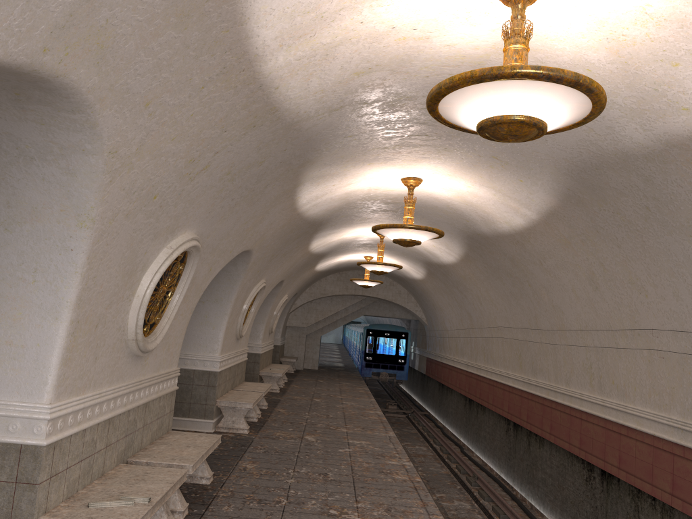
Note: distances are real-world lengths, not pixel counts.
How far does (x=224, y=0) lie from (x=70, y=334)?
2.40 metres

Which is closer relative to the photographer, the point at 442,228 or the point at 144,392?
the point at 144,392

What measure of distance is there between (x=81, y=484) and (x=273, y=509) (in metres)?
2.16

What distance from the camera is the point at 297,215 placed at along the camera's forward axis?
8916mm

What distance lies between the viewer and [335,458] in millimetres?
8614

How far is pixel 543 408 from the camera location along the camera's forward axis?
34.2 ft

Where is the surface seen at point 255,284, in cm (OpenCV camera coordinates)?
(-167, 47, 1111)

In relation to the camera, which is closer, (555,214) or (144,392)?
(144,392)

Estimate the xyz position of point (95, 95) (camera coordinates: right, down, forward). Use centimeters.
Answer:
(-120, -78, 286)

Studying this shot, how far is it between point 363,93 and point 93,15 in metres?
2.90

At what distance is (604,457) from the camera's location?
26.4 feet

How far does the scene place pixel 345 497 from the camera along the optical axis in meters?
6.72

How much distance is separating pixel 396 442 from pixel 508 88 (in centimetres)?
818

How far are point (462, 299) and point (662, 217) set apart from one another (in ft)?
32.1

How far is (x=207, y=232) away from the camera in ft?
19.9

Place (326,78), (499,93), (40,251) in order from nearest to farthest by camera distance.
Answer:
(499,93) < (40,251) < (326,78)

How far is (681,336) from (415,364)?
20.0 meters

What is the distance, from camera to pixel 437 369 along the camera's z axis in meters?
20.7

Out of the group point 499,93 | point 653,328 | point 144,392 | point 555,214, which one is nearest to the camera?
point 499,93

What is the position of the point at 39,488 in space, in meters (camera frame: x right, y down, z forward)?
(-1.97, 1.47, 3.85)

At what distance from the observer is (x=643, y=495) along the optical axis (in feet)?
23.6

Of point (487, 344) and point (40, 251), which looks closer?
point (40, 251)

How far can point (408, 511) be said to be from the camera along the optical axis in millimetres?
6406
